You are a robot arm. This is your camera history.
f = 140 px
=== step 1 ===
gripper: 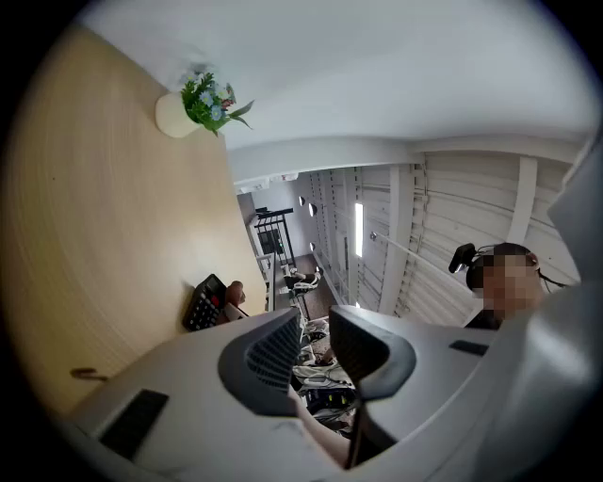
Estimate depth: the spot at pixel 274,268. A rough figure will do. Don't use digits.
One hundred sixty-two centimetres
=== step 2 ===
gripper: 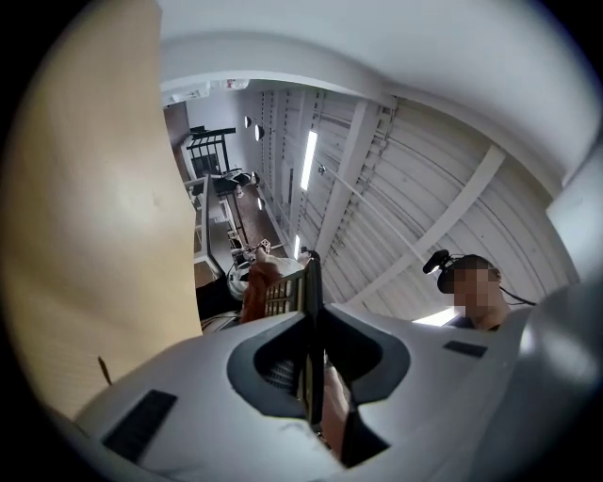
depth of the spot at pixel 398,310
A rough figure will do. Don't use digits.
Two hundred twenty-one centimetres
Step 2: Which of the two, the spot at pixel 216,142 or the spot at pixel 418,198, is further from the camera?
The spot at pixel 216,142
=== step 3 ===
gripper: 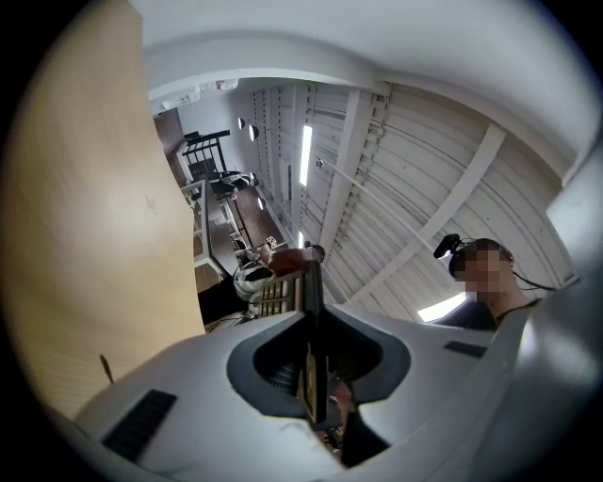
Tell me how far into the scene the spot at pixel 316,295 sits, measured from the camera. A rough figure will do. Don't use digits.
Ten centimetres
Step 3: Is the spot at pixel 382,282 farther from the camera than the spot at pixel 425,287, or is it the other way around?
The spot at pixel 382,282
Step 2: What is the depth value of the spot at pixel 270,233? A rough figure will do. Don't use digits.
Four hundred seventy-eight centimetres
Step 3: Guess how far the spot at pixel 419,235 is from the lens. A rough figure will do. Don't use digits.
One hundred forty centimetres
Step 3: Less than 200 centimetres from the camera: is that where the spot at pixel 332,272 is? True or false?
False
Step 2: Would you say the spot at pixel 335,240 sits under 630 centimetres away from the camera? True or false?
True
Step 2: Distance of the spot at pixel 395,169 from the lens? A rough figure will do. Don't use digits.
One hundred sixty-six centimetres
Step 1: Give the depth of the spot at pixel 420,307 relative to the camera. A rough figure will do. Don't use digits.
Two hundred seven centimetres
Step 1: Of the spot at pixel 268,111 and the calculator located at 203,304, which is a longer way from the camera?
The spot at pixel 268,111
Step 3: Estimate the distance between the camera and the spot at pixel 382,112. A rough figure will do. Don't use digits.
One hundred thirty-eight centimetres
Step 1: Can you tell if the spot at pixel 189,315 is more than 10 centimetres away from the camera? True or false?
True
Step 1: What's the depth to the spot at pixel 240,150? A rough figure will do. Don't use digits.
One hundred three centimetres
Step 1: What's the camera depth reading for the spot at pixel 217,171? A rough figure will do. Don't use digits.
Fifty-two centimetres
